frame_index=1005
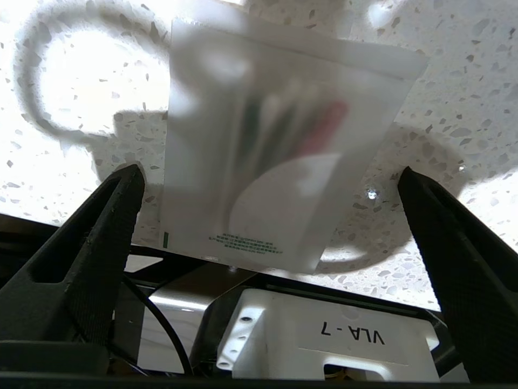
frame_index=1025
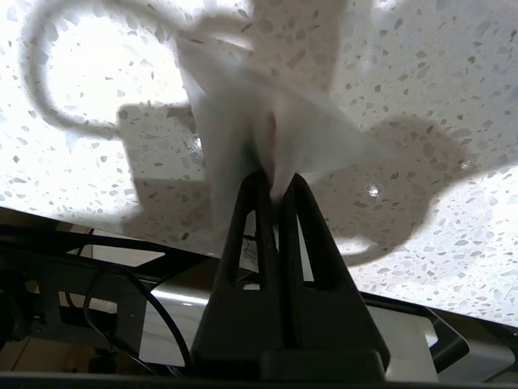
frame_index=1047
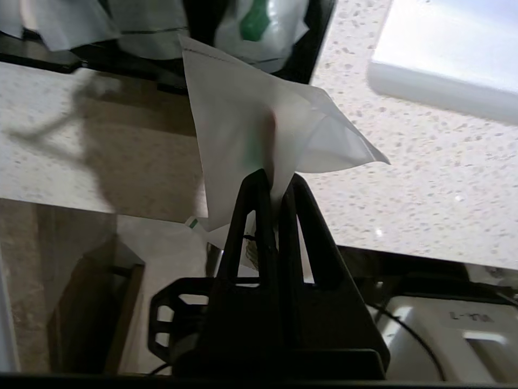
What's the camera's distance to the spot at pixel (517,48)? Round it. The scene depth at the spot at pixel (517,48) is 24 cm.
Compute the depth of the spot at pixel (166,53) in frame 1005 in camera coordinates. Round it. By my estimate, the spot at pixel (166,53) in frame 1005 is 10 cm from the camera.
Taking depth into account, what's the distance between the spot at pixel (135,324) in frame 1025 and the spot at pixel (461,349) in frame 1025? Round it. The distance from the spot at pixel (135,324) in frame 1025 to the spot at pixel (461,349) in frame 1025 is 31 cm.
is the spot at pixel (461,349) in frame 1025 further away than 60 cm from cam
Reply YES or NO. NO
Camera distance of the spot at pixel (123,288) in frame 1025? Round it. The camera sees the spot at pixel (123,288) in frame 1025 at a depth of 28 cm.
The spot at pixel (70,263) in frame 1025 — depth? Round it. Measured from the camera, the spot at pixel (70,263) in frame 1025 is 27 cm away.
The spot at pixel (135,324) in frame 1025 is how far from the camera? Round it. The spot at pixel (135,324) in frame 1025 appears at a camera distance of 31 cm.
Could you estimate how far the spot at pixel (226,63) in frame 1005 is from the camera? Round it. The spot at pixel (226,63) in frame 1005 lies at roughly 10 cm from the camera.
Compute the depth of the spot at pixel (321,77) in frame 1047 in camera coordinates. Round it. The distance between the lens and the spot at pixel (321,77) in frame 1047 is 24 cm.
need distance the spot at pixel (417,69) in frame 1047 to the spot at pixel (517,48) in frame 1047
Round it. The estimated distance from the spot at pixel (517,48) in frame 1047 to the spot at pixel (417,69) in frame 1047 is 7 cm.
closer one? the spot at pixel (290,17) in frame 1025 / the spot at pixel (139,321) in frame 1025 Between the spot at pixel (290,17) in frame 1025 and the spot at pixel (139,321) in frame 1025, the one closer to the camera is the spot at pixel (290,17) in frame 1025.
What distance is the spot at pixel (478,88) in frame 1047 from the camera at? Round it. Seen from the camera, the spot at pixel (478,88) in frame 1047 lies at a depth of 25 cm.
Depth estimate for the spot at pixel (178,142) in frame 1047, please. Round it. The estimated depth of the spot at pixel (178,142) in frame 1047 from the camera is 25 cm.
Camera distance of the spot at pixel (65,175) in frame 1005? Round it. The spot at pixel (65,175) in frame 1005 sits 14 cm from the camera.
